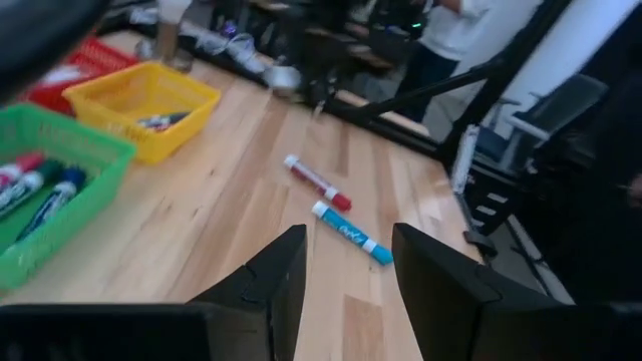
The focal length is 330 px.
i need the depth for the spot at (243,69)
[m]
0.676
Compute the norm of the vector from the spot at (72,281) to the spot at (307,145). [m]
0.386
Which of the two, the spot at (624,16) or the spot at (73,146), is further from the camera?
spot at (624,16)
Which has the larger distance to the camera, the spot at (72,281) or the spot at (307,145)?
spot at (307,145)
quick q: the spot at (110,136) under 0.1 m from the cam? Return a boolean.
False
If I'm looking through this camera, how far away is the spot at (175,268) in m?
0.300
